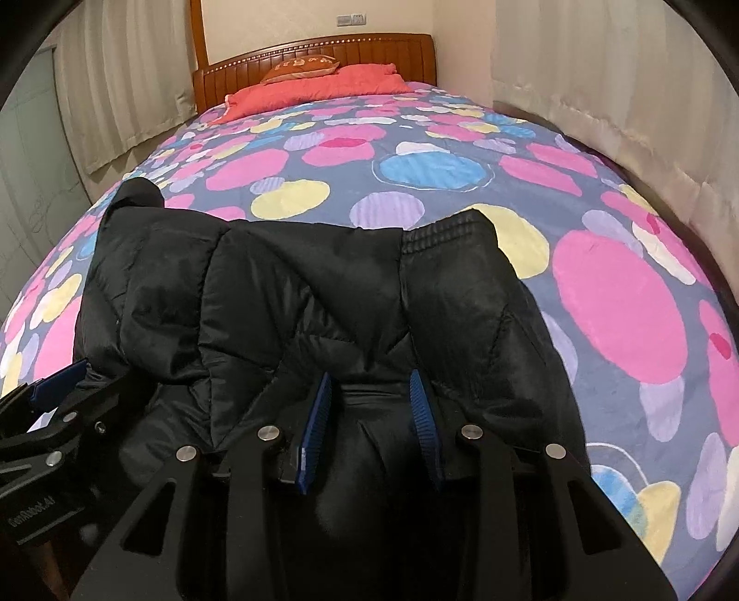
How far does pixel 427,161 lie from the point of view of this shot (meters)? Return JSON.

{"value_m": 0.356}

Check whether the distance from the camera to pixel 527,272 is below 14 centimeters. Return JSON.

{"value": false}

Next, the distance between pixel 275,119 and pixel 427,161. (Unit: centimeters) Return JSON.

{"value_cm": 67.7}

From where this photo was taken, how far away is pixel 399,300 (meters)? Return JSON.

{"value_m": 0.122}

